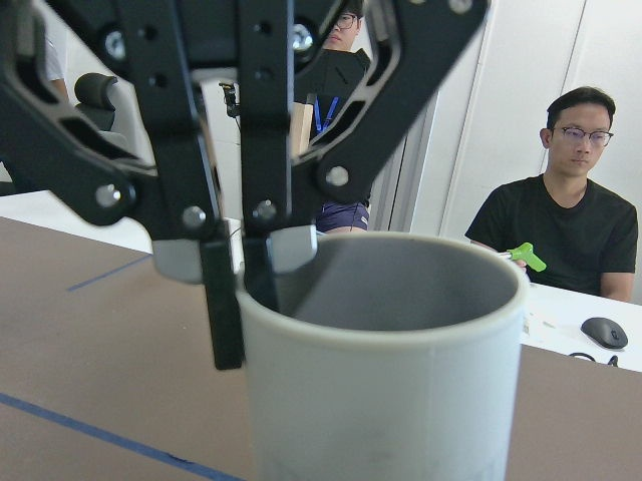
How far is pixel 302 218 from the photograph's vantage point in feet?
0.390

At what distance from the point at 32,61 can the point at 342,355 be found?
9.5 centimetres

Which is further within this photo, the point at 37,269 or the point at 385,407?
the point at 37,269

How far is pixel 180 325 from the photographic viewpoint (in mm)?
584

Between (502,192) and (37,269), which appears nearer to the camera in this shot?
(37,269)

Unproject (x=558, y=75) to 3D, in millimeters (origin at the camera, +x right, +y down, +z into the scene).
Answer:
(1154, -800, 2266)

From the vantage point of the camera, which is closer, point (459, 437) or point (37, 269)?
point (459, 437)

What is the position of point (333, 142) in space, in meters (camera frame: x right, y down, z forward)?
(0.003, -0.024, 0.115)

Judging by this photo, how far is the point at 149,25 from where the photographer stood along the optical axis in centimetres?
9.4

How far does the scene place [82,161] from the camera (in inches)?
4.10

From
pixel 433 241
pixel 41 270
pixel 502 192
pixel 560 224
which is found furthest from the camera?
pixel 502 192

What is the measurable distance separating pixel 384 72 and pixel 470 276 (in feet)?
0.234

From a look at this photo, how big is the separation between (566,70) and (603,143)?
1.077 meters

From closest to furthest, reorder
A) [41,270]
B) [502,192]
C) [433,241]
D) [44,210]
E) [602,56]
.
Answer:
1. [433,241]
2. [41,270]
3. [44,210]
4. [502,192]
5. [602,56]

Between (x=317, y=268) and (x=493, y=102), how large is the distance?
2467mm

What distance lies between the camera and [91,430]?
0.388 meters

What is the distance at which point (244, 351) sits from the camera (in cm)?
12.5

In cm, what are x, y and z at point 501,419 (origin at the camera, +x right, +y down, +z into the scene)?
(4.4, 4.5, 11.4)

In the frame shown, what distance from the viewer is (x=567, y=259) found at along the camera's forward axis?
1.452 metres

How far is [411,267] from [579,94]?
152.2 centimetres

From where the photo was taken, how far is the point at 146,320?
0.583 meters

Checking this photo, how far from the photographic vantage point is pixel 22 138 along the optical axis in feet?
0.331

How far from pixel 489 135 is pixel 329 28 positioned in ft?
8.200
